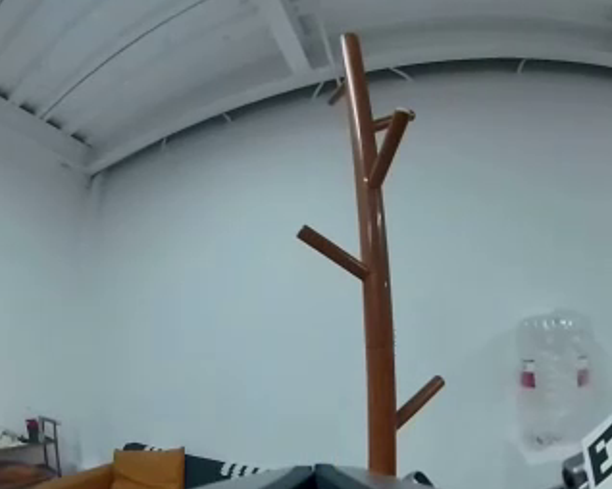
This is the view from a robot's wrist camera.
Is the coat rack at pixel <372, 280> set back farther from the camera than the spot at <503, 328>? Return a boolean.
false
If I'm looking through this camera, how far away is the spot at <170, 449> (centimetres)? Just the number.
120.6
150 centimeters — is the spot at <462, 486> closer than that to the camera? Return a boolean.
true
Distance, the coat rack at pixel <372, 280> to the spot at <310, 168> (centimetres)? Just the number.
137.2
